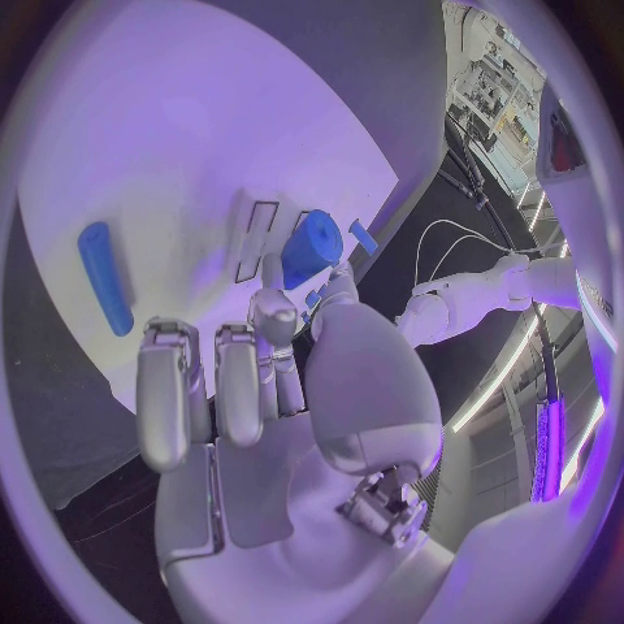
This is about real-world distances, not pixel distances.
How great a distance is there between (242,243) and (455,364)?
1.189 m

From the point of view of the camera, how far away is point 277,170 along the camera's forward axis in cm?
9.5

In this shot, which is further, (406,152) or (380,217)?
(380,217)

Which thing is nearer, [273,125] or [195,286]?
[273,125]

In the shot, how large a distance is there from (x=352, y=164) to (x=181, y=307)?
0.576 ft

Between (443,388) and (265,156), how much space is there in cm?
125.0

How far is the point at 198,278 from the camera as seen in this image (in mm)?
106

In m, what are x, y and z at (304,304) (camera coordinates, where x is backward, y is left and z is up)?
(-0.312, 0.001, 0.009)

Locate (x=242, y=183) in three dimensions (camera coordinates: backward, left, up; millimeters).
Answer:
(-85, 35, 57)

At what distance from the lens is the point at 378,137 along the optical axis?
13.6cm

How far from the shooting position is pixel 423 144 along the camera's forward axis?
21.8 centimetres

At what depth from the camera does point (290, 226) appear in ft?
0.408

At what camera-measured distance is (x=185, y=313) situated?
0.116m

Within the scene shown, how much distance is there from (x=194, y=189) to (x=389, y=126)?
191 millimetres

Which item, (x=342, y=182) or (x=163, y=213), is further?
(x=342, y=182)

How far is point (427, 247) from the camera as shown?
1.867 feet

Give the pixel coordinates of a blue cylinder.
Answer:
(312, 248)

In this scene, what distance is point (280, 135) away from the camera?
79mm
